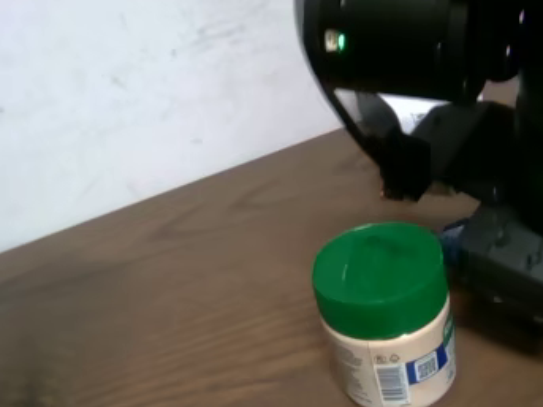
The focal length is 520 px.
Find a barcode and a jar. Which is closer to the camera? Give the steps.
Barcode: pixel (393, 384), depth ≈ 26.0 cm
Jar: pixel (382, 296), depth ≈ 23.6 cm
Depths: 23.6 < 26.0
Closer to the camera: jar
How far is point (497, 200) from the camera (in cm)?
23.1
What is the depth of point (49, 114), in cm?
53.6
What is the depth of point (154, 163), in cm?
58.8
